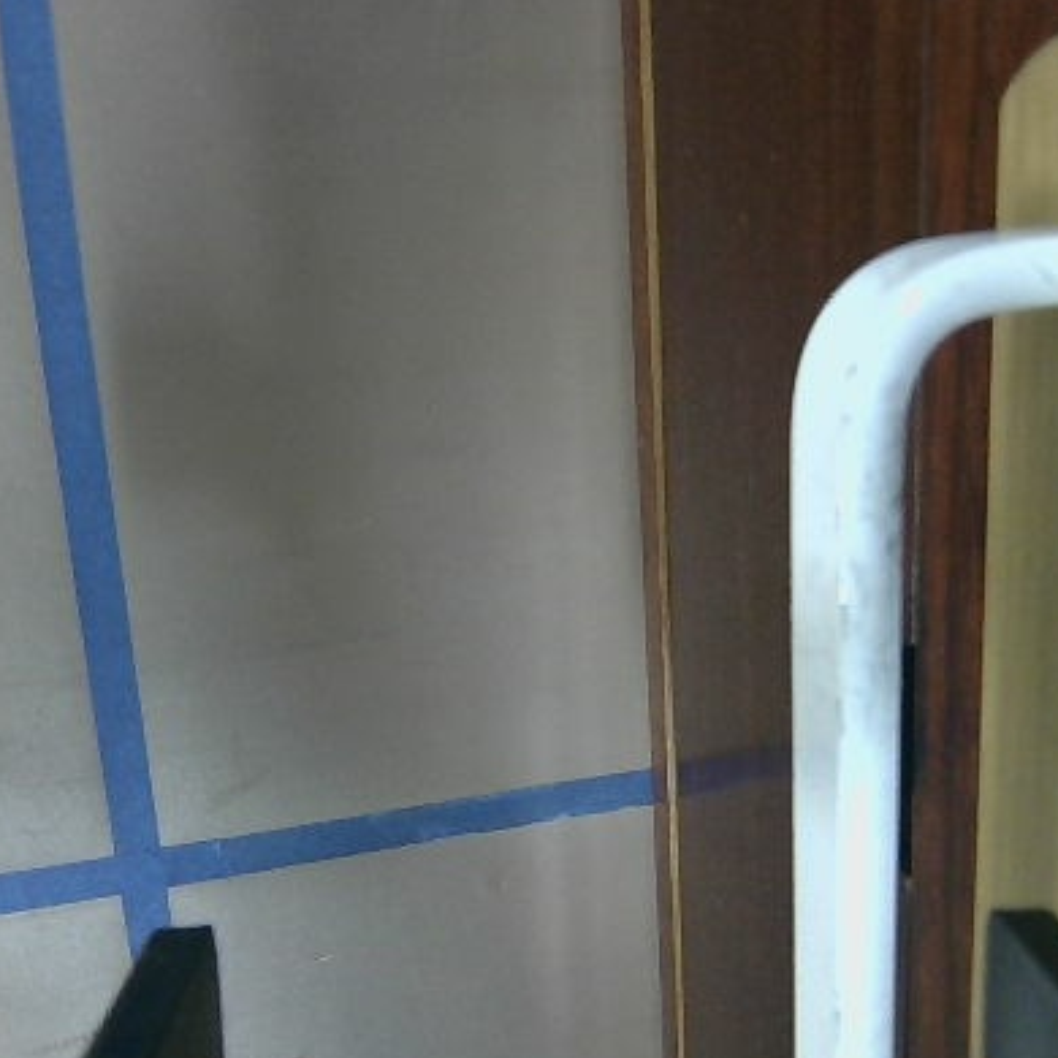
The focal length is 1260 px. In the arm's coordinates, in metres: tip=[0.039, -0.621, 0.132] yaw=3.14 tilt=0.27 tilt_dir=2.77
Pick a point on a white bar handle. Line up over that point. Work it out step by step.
White bar handle: at (845, 712)
Going straight down, the gripper lands at: (403, 629)
Error right in the image ≈ 0.023 m
Error up in the image ≈ 0.037 m, after correcting for the viewing angle (in raw pixels, the point is below the landing spot)
Image right, in the arm's axes = (cos(yaw), sin(yaw)) = (cos(3.14), sin(3.14)) = (-1.000, 0.002)
Image up, in the arm's axes = (-sin(yaw), cos(yaw)) = (-0.002, -1.000)
Move = error right · image right + error up · image up = 0.023 · (-1.000, 0.002) + 0.037 · (-0.002, -1.000) = (-0.023, -0.037) m
Target = tip + move = (0.039, -0.621) + (-0.023, -0.037) = (0.016, -0.658) m
Length of the move = √((-0.023)² + (-0.037)²) = 0.044 m
Lined up to begin with (within 0.02 m)? 0.044 ≥ 0.02, so no
